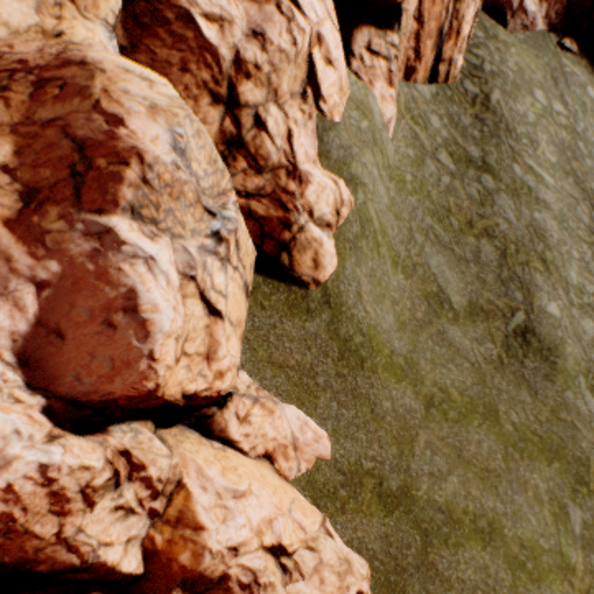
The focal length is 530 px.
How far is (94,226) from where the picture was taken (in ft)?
26.8

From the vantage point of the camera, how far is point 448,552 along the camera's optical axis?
12.0m

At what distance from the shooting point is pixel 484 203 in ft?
66.5

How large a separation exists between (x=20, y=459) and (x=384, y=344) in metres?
9.81

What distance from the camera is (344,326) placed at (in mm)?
13558

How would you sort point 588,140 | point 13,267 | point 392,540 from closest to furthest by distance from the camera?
point 13,267 → point 392,540 → point 588,140

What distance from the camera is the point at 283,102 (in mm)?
15075

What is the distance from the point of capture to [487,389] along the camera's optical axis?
15752 millimetres

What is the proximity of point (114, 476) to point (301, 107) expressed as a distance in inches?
454

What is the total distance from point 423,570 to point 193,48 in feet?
43.2

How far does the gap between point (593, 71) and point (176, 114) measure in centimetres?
3162

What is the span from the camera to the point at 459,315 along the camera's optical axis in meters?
16.8

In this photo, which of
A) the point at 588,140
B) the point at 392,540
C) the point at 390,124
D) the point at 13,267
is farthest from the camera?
the point at 588,140

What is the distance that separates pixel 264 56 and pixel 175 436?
978 cm

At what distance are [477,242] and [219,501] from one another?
45.6ft

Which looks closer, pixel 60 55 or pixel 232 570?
pixel 232 570

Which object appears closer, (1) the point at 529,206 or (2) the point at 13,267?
(2) the point at 13,267

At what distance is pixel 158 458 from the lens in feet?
26.6

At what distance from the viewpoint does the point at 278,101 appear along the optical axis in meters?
14.9

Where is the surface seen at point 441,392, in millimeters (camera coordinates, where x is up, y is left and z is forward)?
(-2794, -4145, 14741)

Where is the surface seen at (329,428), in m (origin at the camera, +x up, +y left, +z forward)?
(-3.18, -0.79, 12.17)

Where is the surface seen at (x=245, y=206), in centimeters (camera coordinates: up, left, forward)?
(207, 122, 1329)

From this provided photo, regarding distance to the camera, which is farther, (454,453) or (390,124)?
(390,124)
